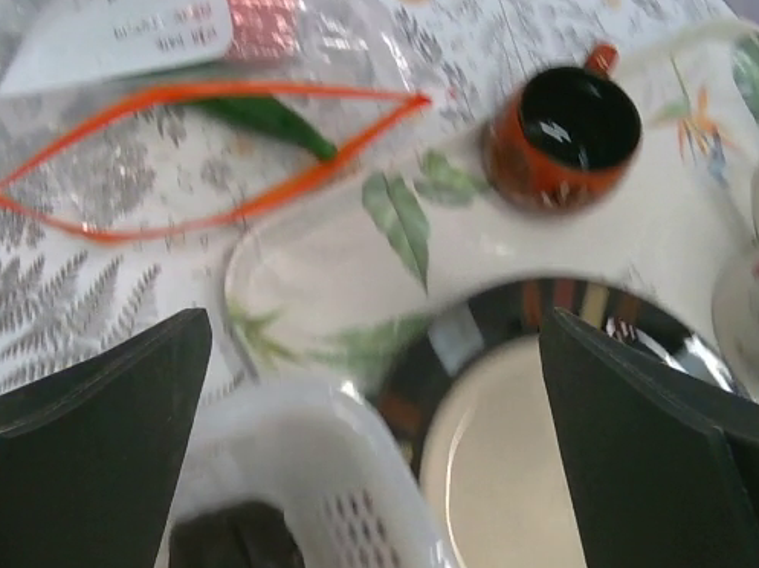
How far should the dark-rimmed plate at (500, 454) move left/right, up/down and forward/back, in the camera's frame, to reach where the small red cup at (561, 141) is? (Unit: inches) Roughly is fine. right: 2 inches, up: 7 inches, forward: 3 inches
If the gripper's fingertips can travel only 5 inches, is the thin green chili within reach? no
